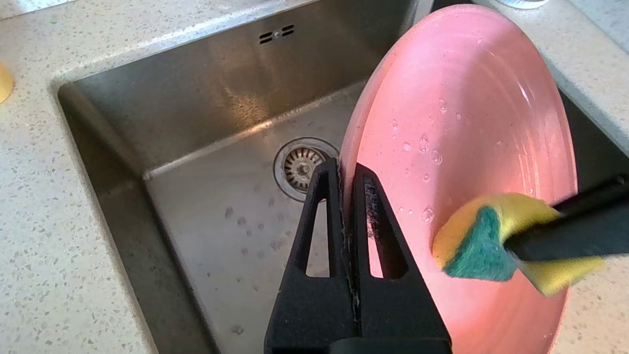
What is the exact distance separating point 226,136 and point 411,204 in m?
0.435

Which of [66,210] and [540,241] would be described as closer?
[540,241]

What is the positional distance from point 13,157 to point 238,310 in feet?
1.027

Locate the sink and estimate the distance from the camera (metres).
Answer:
[203,151], 0.564 metres

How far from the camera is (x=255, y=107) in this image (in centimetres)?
55.2

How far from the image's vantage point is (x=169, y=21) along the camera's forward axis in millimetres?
383

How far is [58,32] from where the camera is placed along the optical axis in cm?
35.6

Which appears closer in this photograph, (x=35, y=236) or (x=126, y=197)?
(x=35, y=236)

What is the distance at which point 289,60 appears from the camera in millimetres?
504

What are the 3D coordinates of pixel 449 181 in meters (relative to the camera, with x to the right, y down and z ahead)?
(0.082, 0.003, 0.213)

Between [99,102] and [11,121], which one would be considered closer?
[11,121]

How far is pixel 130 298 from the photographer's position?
257mm

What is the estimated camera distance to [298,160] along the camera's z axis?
585 millimetres

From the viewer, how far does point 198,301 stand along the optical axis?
1.552 ft

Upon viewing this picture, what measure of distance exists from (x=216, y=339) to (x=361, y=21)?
19.17 inches

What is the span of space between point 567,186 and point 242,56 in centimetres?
37.5

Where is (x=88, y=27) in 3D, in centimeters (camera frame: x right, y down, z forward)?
(-23.7, -15.6, 36.3)

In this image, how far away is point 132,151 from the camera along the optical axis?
1.587 ft
